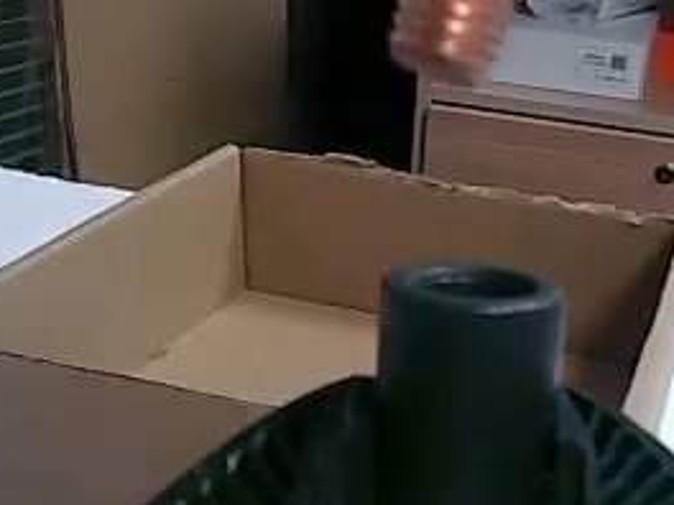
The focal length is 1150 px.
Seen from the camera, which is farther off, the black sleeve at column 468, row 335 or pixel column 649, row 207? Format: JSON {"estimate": "pixel column 649, row 207"}
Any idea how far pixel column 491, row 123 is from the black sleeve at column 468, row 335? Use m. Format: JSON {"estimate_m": 1.068}
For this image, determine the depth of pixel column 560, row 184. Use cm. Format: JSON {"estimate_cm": 116.1}
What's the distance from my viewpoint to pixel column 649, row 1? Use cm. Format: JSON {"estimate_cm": 128.9}
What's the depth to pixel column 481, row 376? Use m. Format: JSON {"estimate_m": 0.119}
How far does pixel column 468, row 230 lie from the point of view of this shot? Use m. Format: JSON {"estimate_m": 0.381}
